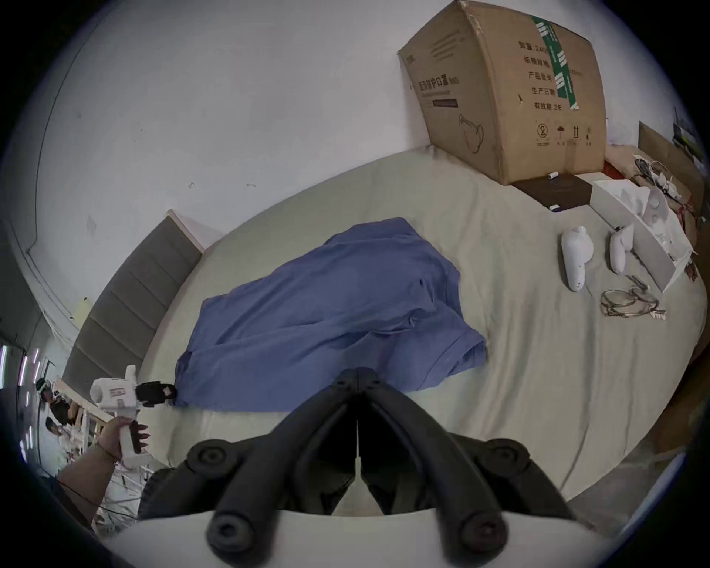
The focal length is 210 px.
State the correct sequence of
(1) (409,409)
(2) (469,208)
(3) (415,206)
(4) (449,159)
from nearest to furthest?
(1) (409,409) → (2) (469,208) → (3) (415,206) → (4) (449,159)

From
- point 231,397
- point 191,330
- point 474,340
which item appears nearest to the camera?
point 474,340

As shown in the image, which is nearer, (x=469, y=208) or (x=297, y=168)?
(x=469, y=208)

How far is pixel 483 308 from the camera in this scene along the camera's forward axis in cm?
24.7

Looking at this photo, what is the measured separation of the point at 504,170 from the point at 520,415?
0.53 metres

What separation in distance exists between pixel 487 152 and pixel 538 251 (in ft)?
1.12

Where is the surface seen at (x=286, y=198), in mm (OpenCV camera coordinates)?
(-366, -460, 1022)

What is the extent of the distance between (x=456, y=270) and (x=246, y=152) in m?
1.07

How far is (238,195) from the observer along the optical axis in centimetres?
97.6

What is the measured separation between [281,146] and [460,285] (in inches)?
39.12

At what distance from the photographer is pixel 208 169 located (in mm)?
840

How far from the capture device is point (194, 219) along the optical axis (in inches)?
40.71

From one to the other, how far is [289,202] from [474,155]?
805 millimetres

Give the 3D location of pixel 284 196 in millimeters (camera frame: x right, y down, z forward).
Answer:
(-370, -464, 1015)

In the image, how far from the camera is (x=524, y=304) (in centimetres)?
22.1

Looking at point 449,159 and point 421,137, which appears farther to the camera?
point 421,137

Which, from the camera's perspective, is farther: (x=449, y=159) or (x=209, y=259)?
(x=209, y=259)

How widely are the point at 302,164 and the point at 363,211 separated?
59.5 centimetres

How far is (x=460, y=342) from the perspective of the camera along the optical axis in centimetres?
21.3

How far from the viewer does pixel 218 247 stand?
1003 millimetres

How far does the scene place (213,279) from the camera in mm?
703

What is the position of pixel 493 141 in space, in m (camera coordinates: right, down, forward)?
(0.344, -0.356, 0.365)

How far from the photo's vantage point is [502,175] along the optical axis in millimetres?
405
